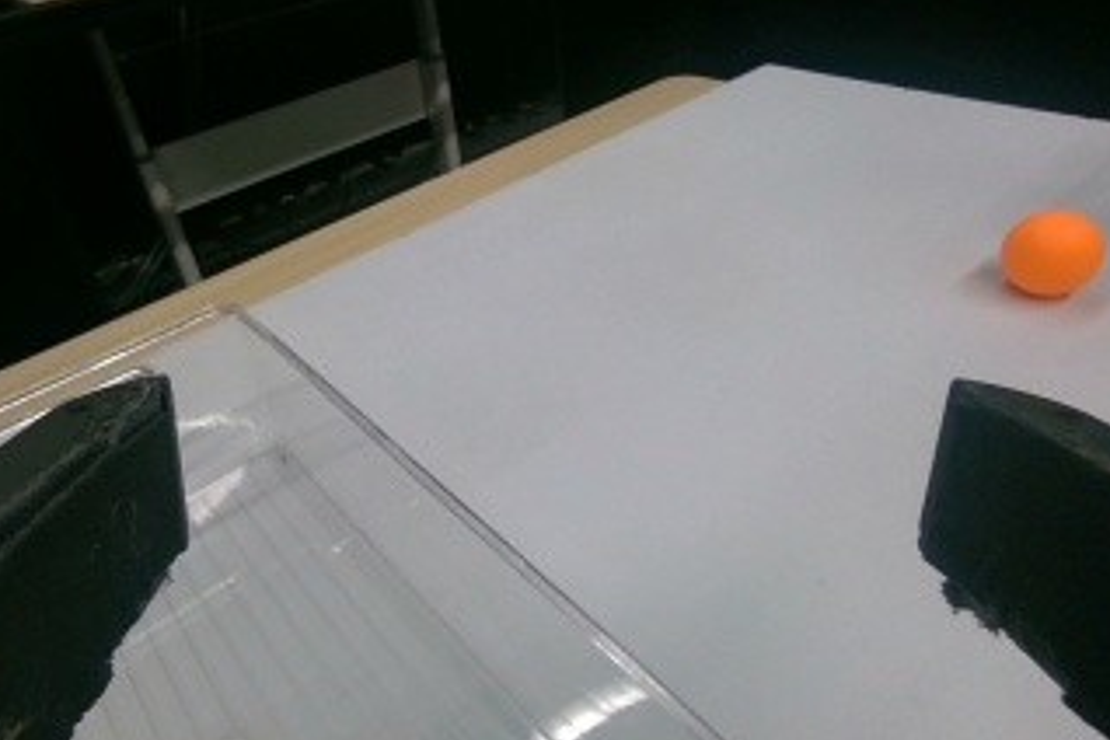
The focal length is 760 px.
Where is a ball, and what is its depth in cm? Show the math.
Position in the image: (1055, 253)
Opposite edges: (1052, 211), (1052, 298)
Size in pixels = 298 - 211 = 87 px
Real size ≈ 4.0 cm
Distance = focal length · real size / size in pixels = 760 · 4.0 / 87 = 34.9 cm
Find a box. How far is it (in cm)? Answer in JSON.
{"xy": [322, 616], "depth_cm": 26.8}
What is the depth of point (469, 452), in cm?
32.8
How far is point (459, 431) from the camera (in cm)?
34.0
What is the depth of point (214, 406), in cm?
37.3
